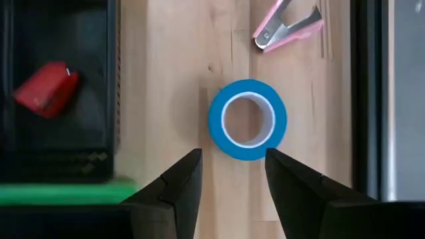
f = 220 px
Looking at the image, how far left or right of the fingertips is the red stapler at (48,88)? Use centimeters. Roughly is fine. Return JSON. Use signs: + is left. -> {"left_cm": 13}
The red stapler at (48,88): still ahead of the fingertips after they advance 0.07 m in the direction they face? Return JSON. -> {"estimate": false}
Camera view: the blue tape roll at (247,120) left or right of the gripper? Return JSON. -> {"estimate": "right"}
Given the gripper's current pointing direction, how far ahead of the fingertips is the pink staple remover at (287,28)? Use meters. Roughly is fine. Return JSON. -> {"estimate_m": 0.09}
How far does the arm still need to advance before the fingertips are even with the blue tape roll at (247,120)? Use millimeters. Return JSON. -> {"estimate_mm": 78}
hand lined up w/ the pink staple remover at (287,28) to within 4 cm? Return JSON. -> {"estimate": false}
